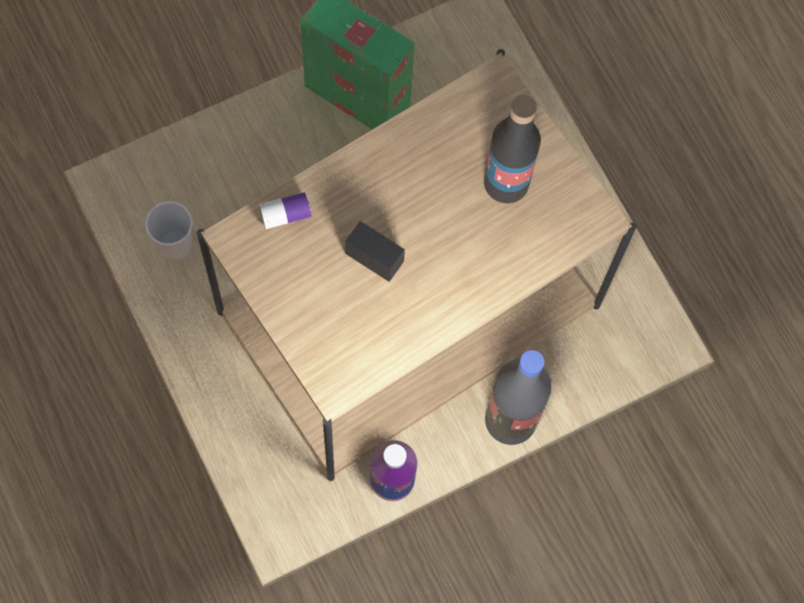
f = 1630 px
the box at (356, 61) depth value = 7.6 feet
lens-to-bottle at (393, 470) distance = 7.2 feet
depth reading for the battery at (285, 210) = 6.8 feet
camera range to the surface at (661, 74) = 10.7 feet
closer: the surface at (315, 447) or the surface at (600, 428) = the surface at (315, 447)
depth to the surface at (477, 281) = 6.8 feet
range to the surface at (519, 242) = 6.9 feet
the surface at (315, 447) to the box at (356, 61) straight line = 1.8 feet
